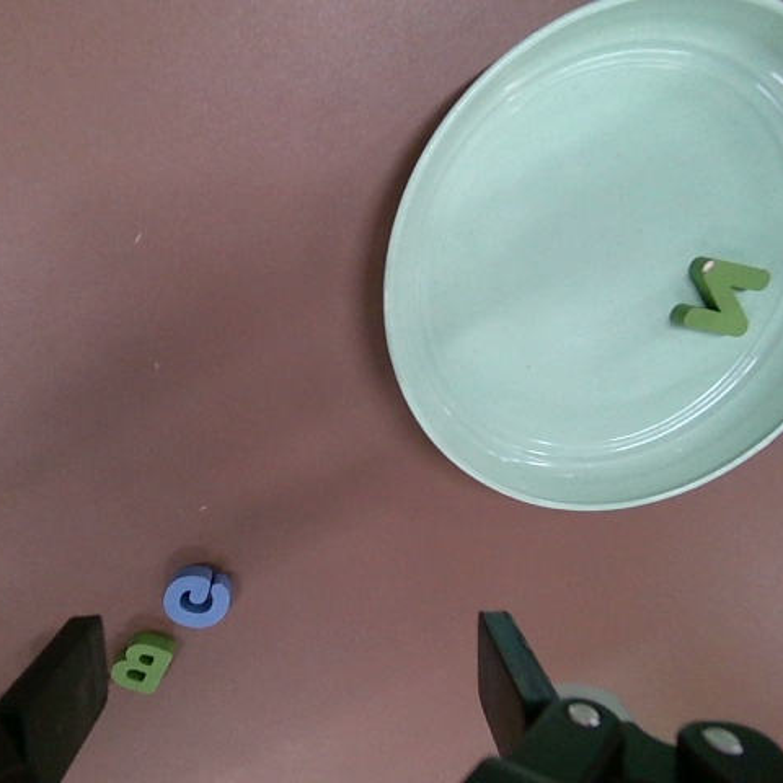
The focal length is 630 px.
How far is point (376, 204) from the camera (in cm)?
24.6
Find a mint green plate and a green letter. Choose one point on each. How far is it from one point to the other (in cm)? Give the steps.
Mint green plate: pixel (576, 296), depth ≈ 26.3 cm
Green letter: pixel (718, 299), depth ≈ 26.1 cm
Gap across the image ≈ 5.9 cm
Depth gap = 26.3 − 26.1 = 0.2 cm
Distance = √(gap across the image² + depth gap²) = √(5.9² + 0.2²) = 5.9 cm
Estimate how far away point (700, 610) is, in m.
0.338
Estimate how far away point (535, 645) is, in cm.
33.8
